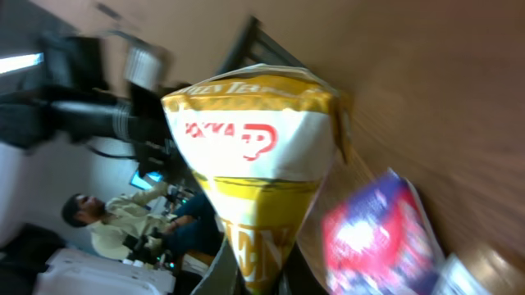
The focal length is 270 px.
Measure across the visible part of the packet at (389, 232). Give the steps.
True span ≈ 12.3 cm
Edges: (323, 236), (432, 231)
Apparent span = √((432 − 323)² + (236 − 231)²) = 109 px
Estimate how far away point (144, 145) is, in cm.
28.9
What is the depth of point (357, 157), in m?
0.47
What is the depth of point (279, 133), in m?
0.06
